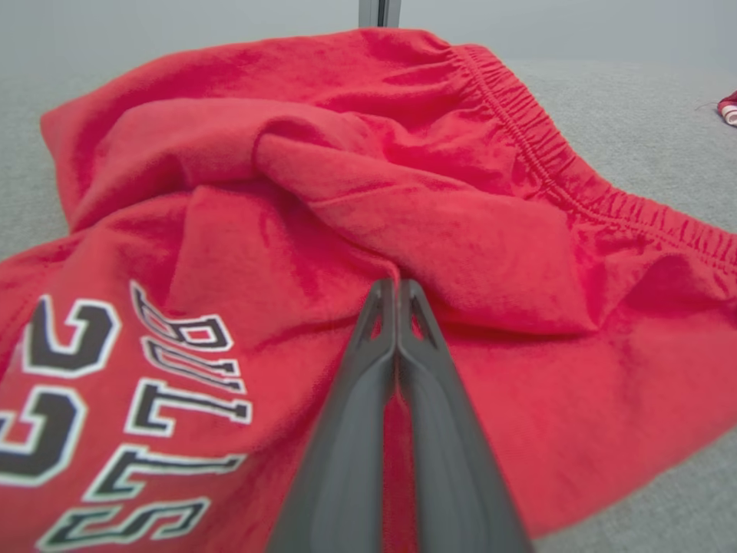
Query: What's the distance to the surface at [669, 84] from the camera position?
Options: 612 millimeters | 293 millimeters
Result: 293 millimeters
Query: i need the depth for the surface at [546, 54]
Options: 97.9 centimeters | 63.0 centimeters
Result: 63.0 centimeters
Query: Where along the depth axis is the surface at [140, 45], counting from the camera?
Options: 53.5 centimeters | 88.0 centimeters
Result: 53.5 centimeters
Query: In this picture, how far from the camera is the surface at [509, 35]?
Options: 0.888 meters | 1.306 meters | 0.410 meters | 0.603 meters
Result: 0.603 meters
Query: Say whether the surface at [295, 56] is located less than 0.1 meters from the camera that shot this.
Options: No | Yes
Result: No
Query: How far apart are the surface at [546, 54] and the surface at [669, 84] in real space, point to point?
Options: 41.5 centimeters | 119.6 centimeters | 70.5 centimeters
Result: 41.5 centimeters
